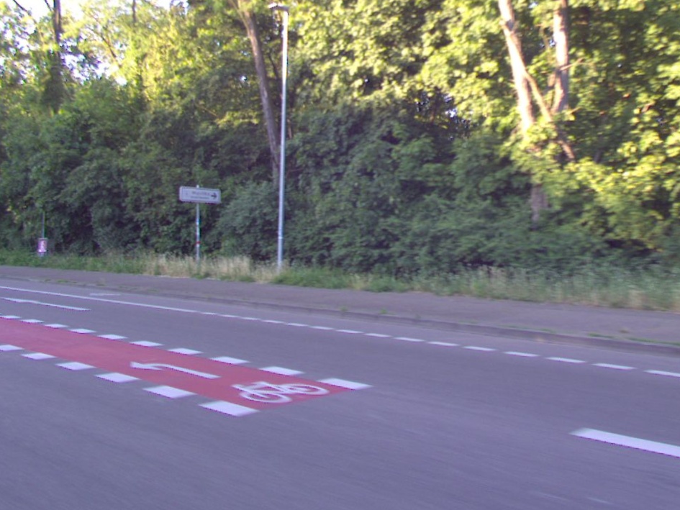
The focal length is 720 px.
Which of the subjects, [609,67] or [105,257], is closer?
[609,67]

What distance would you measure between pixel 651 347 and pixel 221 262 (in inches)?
815

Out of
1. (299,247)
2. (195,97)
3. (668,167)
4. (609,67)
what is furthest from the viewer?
(195,97)

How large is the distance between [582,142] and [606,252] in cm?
471

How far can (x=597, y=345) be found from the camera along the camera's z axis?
11.1 meters

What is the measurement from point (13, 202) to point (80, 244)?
4.86 m

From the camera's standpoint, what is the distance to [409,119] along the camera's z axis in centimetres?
2284

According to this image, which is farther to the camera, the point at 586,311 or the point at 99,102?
the point at 99,102

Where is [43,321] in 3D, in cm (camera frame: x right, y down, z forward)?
(-526, 115, 1330)

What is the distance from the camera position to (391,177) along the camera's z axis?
832 inches

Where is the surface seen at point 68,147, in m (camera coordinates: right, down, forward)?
(-12.22, -4.74, 33.15)

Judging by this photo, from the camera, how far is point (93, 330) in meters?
12.0

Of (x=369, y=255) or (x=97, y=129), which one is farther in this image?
(x=97, y=129)

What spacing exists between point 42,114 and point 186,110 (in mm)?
12123

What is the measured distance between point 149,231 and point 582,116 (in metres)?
20.2

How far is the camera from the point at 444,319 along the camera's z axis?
1365cm

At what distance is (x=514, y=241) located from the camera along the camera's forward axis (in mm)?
17573

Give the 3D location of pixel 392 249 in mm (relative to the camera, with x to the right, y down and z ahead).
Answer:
(1473, -169, 19888)

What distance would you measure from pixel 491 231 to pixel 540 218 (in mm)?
1325

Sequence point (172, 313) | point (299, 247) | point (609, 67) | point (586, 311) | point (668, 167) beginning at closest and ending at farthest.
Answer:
point (586, 311)
point (172, 313)
point (668, 167)
point (609, 67)
point (299, 247)

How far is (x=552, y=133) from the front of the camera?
17.7 meters

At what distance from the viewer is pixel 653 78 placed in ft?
63.7

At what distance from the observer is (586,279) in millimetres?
15709
